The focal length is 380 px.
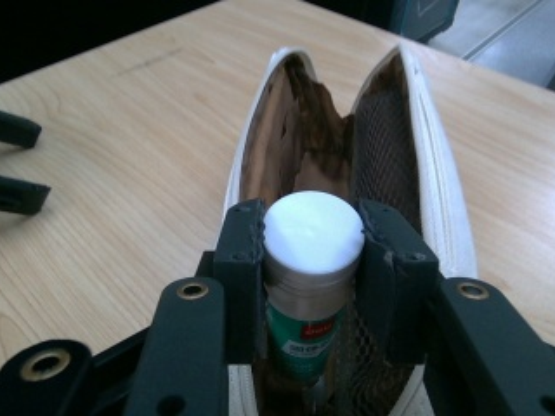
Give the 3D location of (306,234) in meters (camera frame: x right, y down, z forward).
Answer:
(0.007, 0.007, 0.093)

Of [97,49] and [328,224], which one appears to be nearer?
[328,224]

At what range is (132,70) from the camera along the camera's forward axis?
40.0cm

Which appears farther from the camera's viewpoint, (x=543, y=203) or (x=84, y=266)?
(x=543, y=203)

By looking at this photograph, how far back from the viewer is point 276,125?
194 mm

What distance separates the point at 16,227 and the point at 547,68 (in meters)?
1.98

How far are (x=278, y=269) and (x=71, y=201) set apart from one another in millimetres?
243

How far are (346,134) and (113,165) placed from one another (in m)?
0.18

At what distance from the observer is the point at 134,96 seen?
367 mm

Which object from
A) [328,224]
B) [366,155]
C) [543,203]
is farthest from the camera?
[543,203]

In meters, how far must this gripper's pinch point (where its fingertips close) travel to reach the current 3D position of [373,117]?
0.13

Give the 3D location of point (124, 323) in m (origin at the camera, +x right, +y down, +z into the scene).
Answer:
(-0.088, 0.066, 0.216)

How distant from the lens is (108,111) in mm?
350

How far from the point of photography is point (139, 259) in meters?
0.24

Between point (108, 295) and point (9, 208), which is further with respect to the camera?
point (9, 208)

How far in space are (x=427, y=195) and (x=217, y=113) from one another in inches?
10.00

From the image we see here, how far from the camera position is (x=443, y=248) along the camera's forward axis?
11.8 centimetres

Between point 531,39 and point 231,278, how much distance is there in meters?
2.25

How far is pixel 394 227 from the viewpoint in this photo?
8.9 cm

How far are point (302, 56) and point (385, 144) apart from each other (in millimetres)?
78

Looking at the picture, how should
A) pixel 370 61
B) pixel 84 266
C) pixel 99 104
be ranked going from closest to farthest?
pixel 84 266
pixel 99 104
pixel 370 61

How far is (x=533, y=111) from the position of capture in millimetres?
347

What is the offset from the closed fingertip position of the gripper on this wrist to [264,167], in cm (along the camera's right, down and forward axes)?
(-1.5, -2.5, 5.9)

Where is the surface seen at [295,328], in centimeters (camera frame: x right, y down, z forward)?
(0.5, 3.3, 10.3)

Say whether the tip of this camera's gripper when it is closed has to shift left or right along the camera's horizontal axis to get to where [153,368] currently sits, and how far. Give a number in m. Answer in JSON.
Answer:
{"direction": "left", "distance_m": 0.026}

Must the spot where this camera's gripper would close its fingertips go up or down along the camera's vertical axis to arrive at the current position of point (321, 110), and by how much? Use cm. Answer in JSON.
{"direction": "up", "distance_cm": 7.5}

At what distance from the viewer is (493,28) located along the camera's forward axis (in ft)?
6.04
